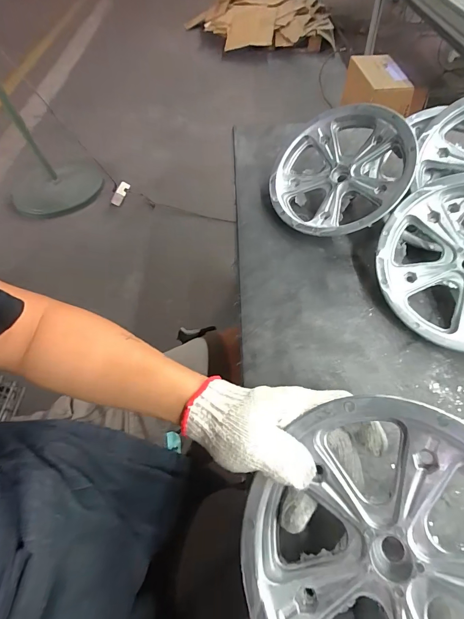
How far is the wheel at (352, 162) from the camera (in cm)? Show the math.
Opposite edges: (271, 173), (415, 173)
Actual size ~ 21.6 cm
Apparent size = 415 - 271 = 144 px
Focal length ~ 330 px
Distance = focal length * actual size / apparent size = 330 * 21.6 / 144 = 49.5 cm
